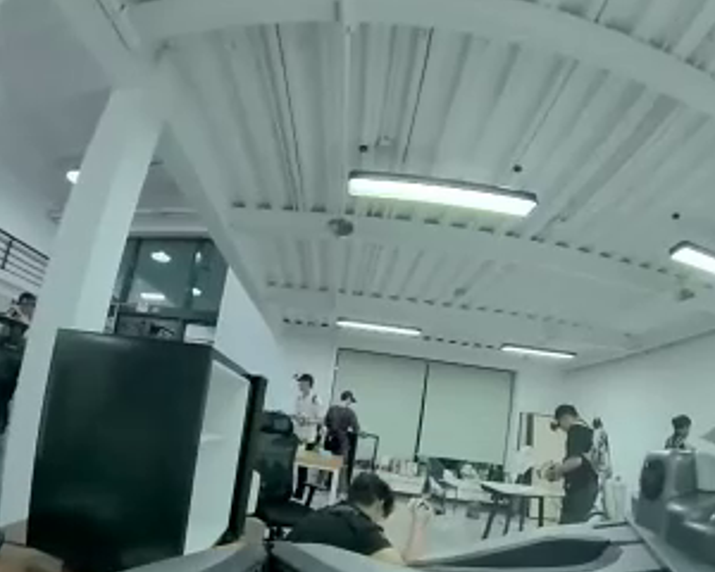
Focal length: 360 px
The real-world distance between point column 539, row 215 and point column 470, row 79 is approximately 2.13 metres.
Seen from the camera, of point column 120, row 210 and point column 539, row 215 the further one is point column 539, row 215.
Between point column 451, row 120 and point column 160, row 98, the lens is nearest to point column 160, row 98.
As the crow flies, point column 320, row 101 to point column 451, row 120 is 1.13 metres.
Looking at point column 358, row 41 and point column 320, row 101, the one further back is point column 320, row 101.
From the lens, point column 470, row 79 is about 2.83 metres away.
